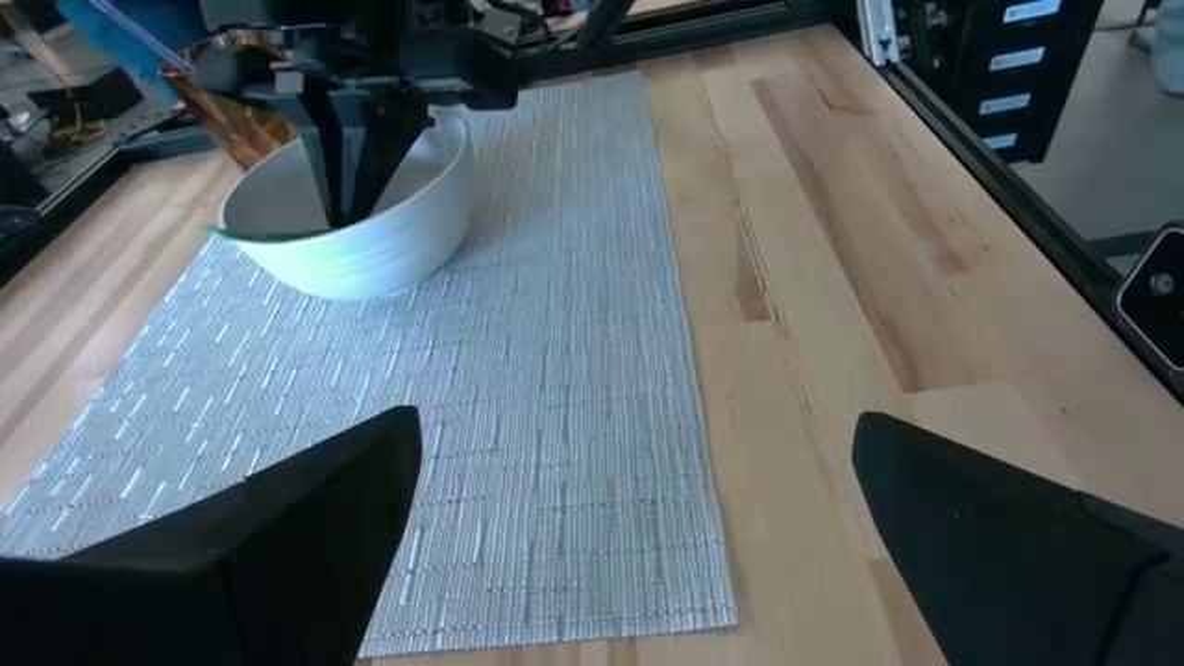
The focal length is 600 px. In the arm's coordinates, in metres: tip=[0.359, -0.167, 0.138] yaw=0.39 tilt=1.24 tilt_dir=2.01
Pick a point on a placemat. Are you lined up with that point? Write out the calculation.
Placemat: pixel (561, 548)
Where the gripper would land if lowered vertically: below the image
Gap right in the image ≈ -0.044 m
Gap up in the image ≈ 0.062 m
Image right, in the arm's axes = (cos(yaw), sin(yaw)) = (cos(0.39), sin(0.39)) = (0.925, 0.380)
Image up, in the arm's axes = (-sin(yaw), cos(yaw)) = (-0.380, 0.925)
Move = gap right * image right + gap up * image up = -0.044 * (0.925, 0.380) + 0.062 * (-0.380, 0.925) = (-0.064, 0.041) m
Target = tip + move = (0.359, -0.167) + (-0.064, 0.041) = (0.295, -0.126) m
Distance to move = sqrt((-0.064)^2 + 0.041^2) = 0.076 m
Lined up (within 0.02 m)? 0.076 >= 0.02, so no
